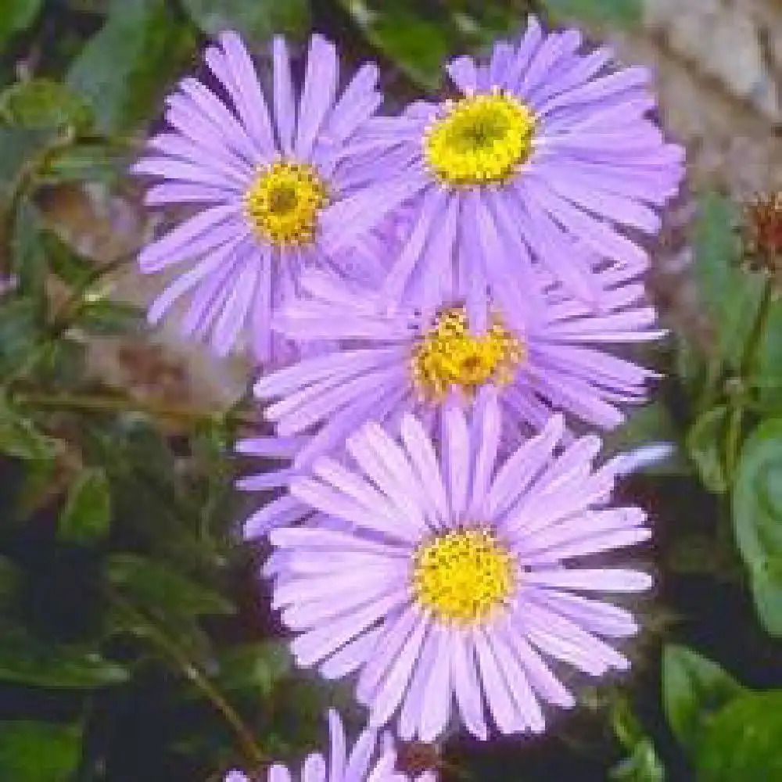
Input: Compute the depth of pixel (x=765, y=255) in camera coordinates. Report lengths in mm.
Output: 381mm.
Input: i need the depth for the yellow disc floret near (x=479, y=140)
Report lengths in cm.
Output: 36.3cm.
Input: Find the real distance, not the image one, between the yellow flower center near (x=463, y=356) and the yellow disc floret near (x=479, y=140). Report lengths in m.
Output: 0.022m.
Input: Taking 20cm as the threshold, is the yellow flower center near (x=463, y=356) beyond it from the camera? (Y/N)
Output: Y.
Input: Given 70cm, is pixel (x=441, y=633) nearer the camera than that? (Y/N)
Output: Y.
